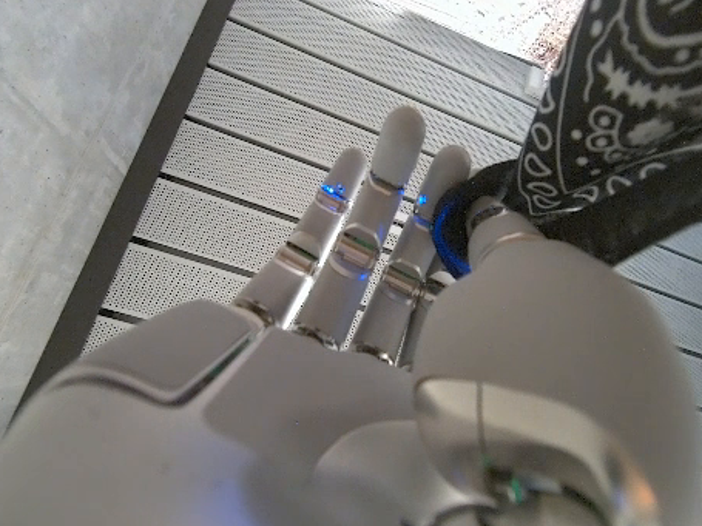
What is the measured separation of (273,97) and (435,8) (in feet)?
2.807

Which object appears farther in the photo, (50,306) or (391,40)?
(391,40)

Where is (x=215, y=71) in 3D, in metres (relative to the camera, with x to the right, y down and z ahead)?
(-0.448, -0.591, 1.215)

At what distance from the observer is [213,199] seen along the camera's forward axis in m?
1.111

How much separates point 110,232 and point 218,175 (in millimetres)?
330

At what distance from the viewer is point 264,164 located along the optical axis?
1166 millimetres

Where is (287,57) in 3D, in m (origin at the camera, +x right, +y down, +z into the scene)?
(-0.220, -0.678, 1.277)

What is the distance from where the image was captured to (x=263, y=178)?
1.154 metres

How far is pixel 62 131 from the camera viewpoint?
32.22 inches

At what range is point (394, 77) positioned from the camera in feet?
4.418

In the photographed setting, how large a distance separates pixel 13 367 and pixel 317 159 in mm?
930

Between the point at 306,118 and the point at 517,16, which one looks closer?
the point at 517,16

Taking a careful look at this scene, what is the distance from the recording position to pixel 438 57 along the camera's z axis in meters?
1.416

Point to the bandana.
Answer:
(682, 125)

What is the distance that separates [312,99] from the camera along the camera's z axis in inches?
49.25

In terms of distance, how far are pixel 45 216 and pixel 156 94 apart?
491mm

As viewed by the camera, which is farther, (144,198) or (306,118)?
(306,118)

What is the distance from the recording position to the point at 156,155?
3.648 ft
